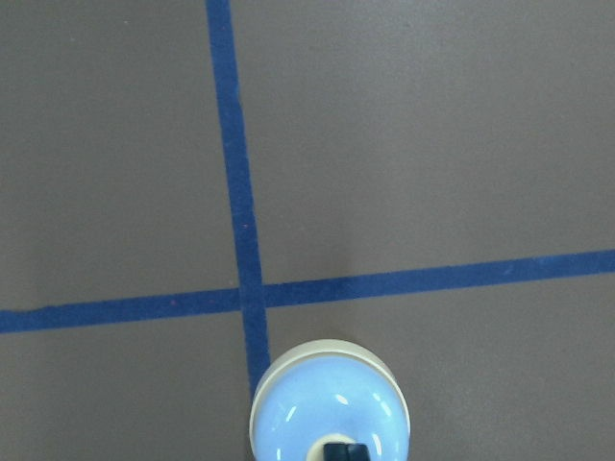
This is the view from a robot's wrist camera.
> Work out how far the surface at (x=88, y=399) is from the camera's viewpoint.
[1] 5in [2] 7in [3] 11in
2
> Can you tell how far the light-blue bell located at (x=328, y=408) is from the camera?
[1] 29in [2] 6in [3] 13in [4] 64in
2
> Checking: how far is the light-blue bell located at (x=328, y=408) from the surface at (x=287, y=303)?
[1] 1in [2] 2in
2
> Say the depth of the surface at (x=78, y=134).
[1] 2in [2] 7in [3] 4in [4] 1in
2
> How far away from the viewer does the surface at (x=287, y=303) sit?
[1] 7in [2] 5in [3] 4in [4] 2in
1
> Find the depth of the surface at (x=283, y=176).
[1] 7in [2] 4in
1
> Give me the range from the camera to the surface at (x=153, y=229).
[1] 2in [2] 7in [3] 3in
2
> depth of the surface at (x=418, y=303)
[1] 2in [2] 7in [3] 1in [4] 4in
2
